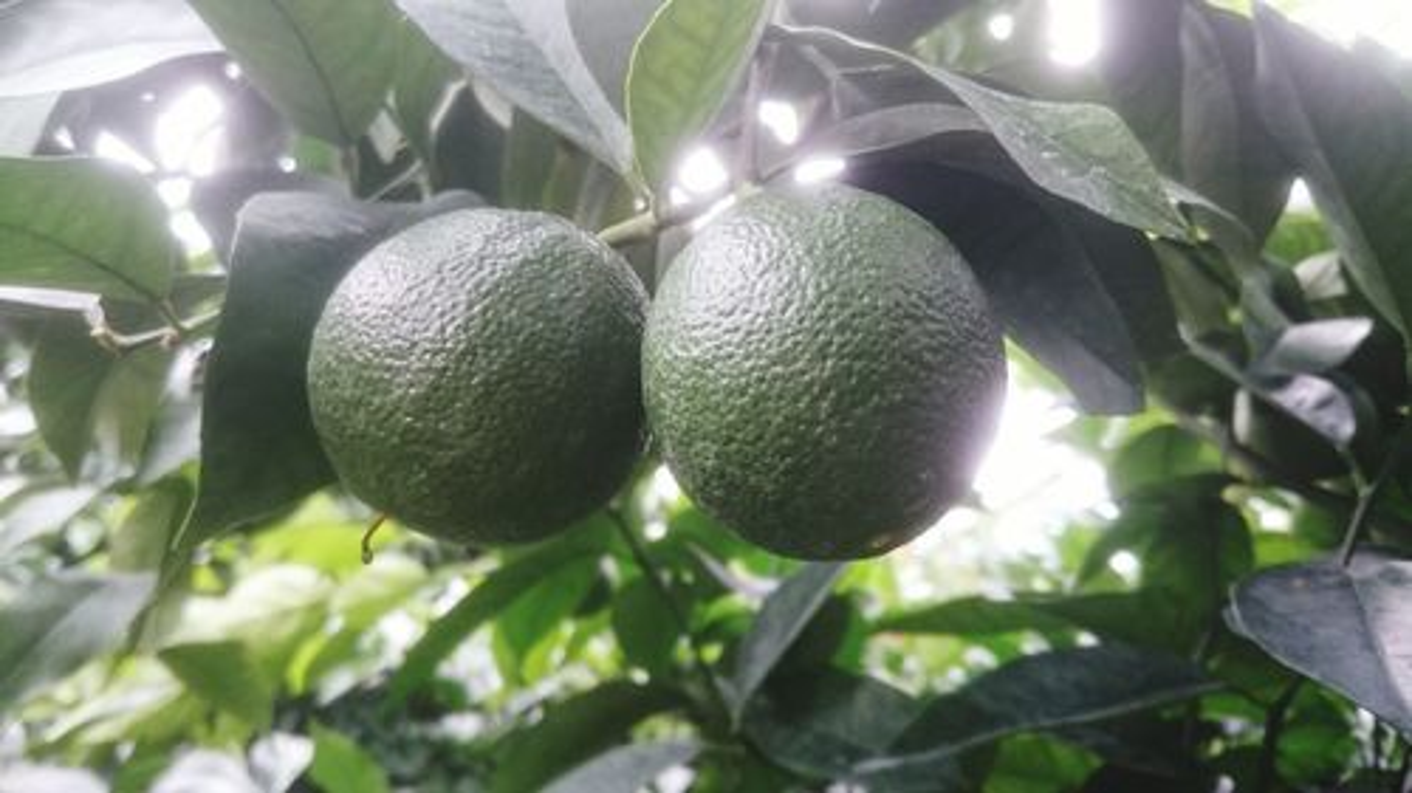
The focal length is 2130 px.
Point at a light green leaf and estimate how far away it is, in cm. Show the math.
Position in the image: (94, 399)
Endpoints: (60, 317), (125, 472)
Span in the image = √((125 − 60)² + (472 − 317)²) = 168 px
Actual span ≈ 4.0 cm
Depth = focal length × actual span ÷ span in the image = 2130 × 4.0 ÷ 168 = 50.7 cm
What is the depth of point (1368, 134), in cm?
45.2
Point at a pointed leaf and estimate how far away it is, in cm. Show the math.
Position in the image: (1037, 704)
Endpoints: (857, 769), (1198, 667)
Span in the image = √((1198 − 857)² + (769 − 667)²) = 356 px
Actual span ≈ 8.4 cm
Depth = focal length × actual span ÷ span in the image = 2130 × 8.4 ÷ 356 = 50.3 cm
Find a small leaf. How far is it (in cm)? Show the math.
Position in the image: (1051, 142)
Endpoints: (786, 29), (1184, 224)
Span in the image = √((1184 − 786)² + (224 − 29)²) = 443 px
Actual span ≈ 8.0 cm
Depth = focal length × actual span ÷ span in the image = 2130 × 8.0 ÷ 443 = 38.5 cm
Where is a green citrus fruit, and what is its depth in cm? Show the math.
Position in the image: (823, 371)
Endpoints: (769, 190), (876, 551)
Span in the image = √((876 − 769)² + (551 − 190)²) = 377 px
Actual span ≈ 7.1 cm
Depth = focal length × actual span ÷ span in the image = 2130 × 7.1 ÷ 377 = 40.1 cm
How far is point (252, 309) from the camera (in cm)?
41.6
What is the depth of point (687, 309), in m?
0.407
